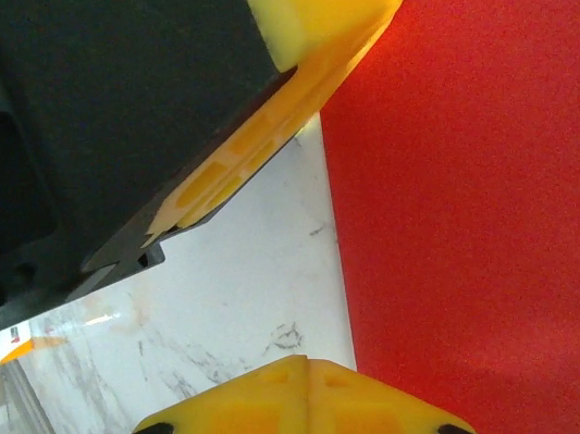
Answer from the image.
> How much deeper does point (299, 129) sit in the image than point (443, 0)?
Approx. 25 mm
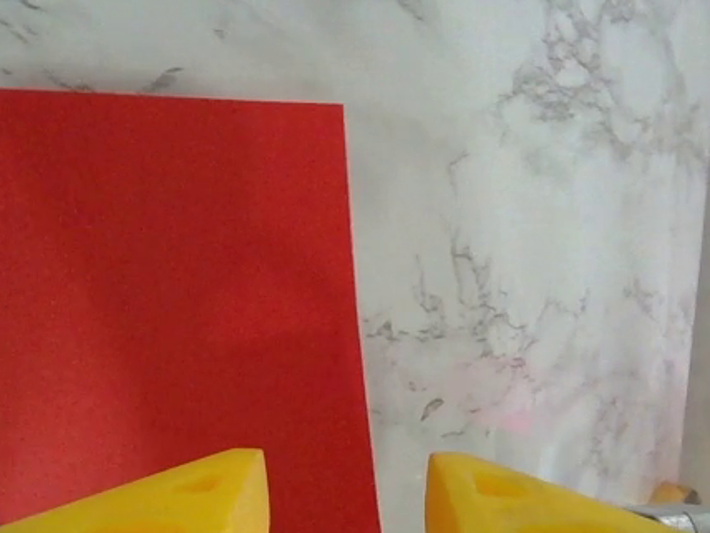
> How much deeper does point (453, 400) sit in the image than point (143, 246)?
Approx. 108 mm
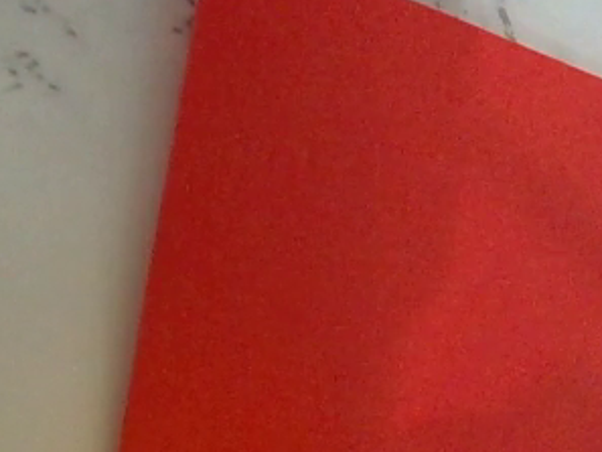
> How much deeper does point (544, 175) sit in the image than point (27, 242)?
Approx. 47 mm
